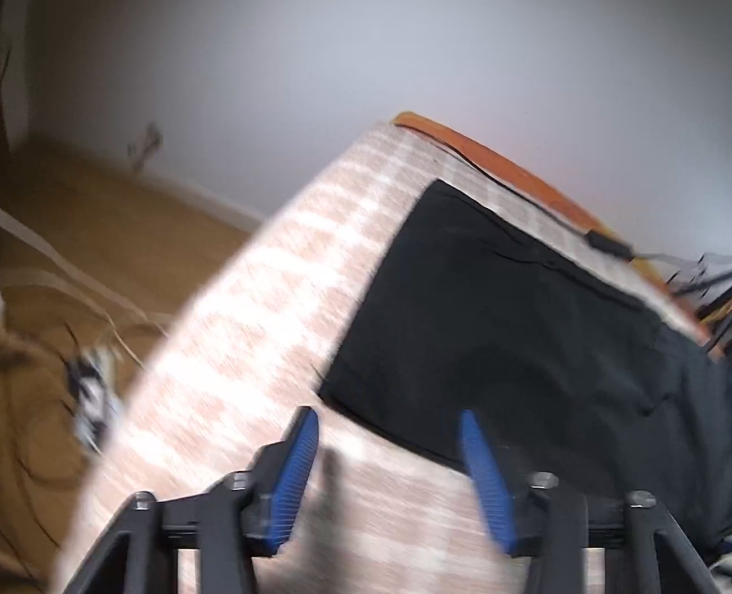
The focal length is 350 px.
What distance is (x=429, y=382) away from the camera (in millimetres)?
151

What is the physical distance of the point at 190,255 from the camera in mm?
569

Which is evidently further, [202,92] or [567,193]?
[202,92]

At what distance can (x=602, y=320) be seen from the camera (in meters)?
0.226

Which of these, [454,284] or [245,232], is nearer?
[454,284]

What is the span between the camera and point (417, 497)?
0.383 ft

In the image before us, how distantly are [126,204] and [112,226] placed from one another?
6.9 centimetres

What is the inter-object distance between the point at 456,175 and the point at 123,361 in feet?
1.684

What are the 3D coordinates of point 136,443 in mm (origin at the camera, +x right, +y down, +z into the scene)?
(-90, 54, 103)

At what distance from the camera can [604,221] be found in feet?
1.287

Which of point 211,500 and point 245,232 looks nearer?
point 211,500

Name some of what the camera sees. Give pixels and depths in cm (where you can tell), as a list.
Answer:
- power strip (94,401)
- checked beige blanket (263,345): 14.2 cm

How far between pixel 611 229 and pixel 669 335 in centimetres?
18.8

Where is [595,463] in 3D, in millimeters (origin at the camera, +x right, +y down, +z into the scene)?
(128, 92, 145)

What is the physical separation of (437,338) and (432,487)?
73 millimetres

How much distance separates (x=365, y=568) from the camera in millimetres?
94

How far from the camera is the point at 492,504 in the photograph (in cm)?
7.0

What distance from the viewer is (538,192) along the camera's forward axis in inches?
13.65
